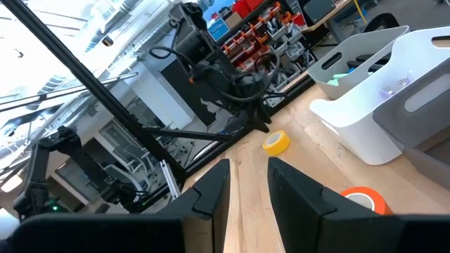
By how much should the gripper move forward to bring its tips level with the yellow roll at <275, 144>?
35.9 cm
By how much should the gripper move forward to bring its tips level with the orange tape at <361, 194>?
11.7 cm
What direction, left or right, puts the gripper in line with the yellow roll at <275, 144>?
Right
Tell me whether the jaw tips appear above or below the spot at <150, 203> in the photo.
Above
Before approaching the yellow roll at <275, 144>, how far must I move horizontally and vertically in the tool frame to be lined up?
Right: 9.9 cm, down: 15.4 cm
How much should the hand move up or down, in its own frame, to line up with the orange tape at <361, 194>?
Down: 10.5 cm
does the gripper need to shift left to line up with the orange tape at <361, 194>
No
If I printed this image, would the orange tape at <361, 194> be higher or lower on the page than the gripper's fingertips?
Lower
